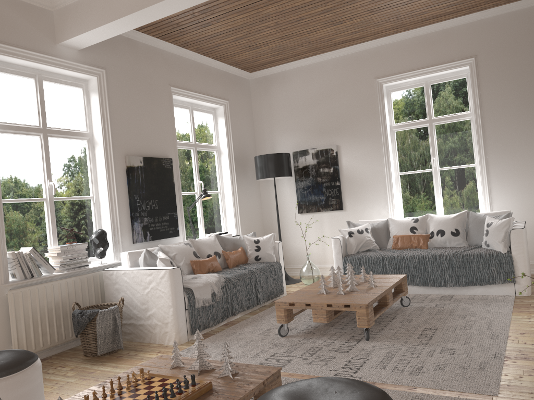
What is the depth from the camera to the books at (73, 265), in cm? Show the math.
Edge pixels: (54, 267), (89, 263)
Real size across the line of sight ≈ 32.1 cm
Size in the image = √((89 - 54)² + (267 - 263)²) = 35 px
Focal length ≈ 460 px
Distance from the camera = focal length · real size / size in the image = 460 · 32.1 / 35 = 421.9 cm
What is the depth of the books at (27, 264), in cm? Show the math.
Edge pixels: (21, 251), (33, 277)
Real size across the line of sight ≈ 23.8 cm
Size in the image = √((33 - 21)² + (277 - 251)²) = 29 px
Distance from the camera = focal length · real size / size in the image = 460 · 23.8 / 29 = 377.5 cm
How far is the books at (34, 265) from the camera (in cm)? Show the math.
Edge pixels: (28, 252), (40, 276)
Real size across the line of sight ≈ 22.6 cm
Size in the image = √((40 - 28)² + (276 - 252)²) = 27 px
Distance from the camera = focal length · real size / size in the image = 460 · 22.6 / 27 = 385.0 cm
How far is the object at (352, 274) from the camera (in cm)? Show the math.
Edge pixels: (347, 263), (357, 284)
Real size across the line of sight ≈ 21.0 cm
Size in the image = √((357 - 347)² + (284 - 263)²) = 23 px
Distance from the camera = focal length · real size / size in the image = 460 · 21.0 / 23 = 420.0 cm
